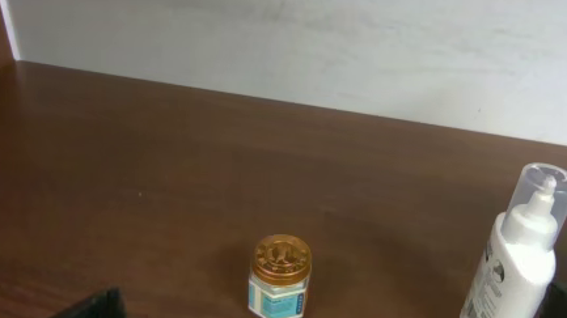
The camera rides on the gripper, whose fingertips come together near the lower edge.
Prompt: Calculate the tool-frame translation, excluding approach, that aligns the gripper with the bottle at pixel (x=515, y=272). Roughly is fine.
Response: Right: 10cm and down: 9cm

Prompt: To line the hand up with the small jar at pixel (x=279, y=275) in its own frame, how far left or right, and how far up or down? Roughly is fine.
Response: Left: 4cm and down: 11cm

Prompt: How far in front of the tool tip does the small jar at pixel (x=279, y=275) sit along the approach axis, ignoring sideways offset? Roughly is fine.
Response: 14cm

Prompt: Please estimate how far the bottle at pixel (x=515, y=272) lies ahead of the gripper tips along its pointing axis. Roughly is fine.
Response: 11cm

